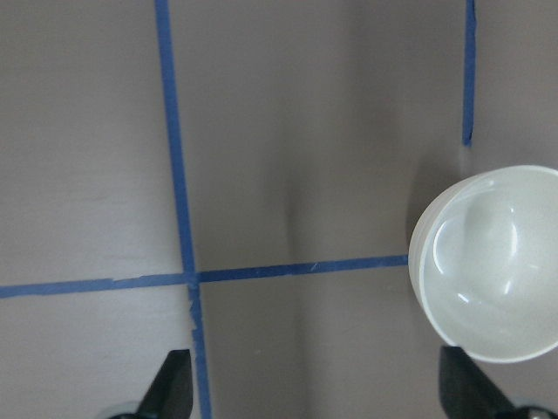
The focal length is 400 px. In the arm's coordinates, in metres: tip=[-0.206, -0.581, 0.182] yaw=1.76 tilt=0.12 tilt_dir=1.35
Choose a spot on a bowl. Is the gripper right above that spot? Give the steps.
Bowl: at (483, 249)
Where the gripper would land: (271, 245)
Gap right in the image: about 0.190 m
Gap up in the image: about -0.009 m
Image right, in the arm's axes = (cos(yaw), sin(yaw)) = (cos(1.76), sin(1.76)) = (-0.188, 0.982)
Image up, in the arm's axes = (-sin(yaw), cos(yaw)) = (-0.982, -0.188)
Move = gap right * image right + gap up * image up = 0.190 * (-0.188, 0.982) + (-0.009) * (-0.982, -0.188) = (-0.027, 0.188) m
Target = tip + move = (-0.206, -0.581) + (-0.027, 0.188) = (-0.233, -0.393) m
Distance to move = sqrt((-0.027)^2 + 0.188^2) = 0.190 m
Lined up (within 0.02 m)? 0.190 >= 0.02, so no
